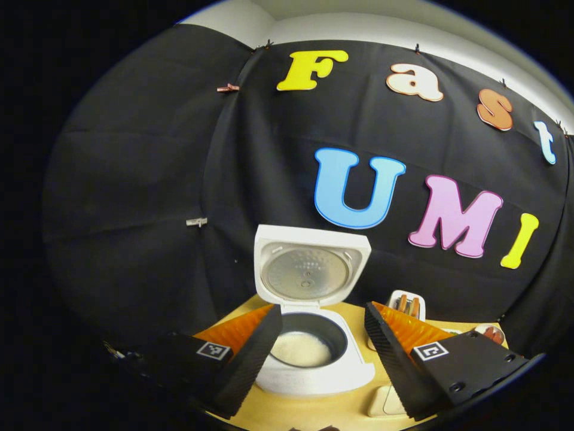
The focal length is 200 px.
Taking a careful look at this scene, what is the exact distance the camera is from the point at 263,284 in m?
0.43

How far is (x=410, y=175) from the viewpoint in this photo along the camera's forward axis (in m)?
0.56

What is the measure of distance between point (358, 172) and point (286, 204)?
31.5cm

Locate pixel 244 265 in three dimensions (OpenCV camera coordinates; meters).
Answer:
(-0.217, 0.279, 0.913)

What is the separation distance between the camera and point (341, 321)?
417 millimetres

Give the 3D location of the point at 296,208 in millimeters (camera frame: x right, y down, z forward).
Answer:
(36, -34, 764)

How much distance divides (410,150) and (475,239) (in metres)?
0.48

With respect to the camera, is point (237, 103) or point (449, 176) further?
point (237, 103)

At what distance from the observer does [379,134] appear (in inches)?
23.03

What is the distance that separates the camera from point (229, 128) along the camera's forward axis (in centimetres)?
80.2

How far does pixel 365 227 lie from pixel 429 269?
331mm

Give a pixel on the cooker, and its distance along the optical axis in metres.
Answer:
(311, 335), 0.447 metres

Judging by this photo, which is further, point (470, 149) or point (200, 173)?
point (200, 173)

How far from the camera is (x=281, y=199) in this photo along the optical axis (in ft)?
2.53

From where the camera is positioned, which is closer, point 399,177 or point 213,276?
point 399,177

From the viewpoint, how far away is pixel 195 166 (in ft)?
2.57

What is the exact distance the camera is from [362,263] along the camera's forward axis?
39.2 cm

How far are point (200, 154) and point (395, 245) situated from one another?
3.082ft
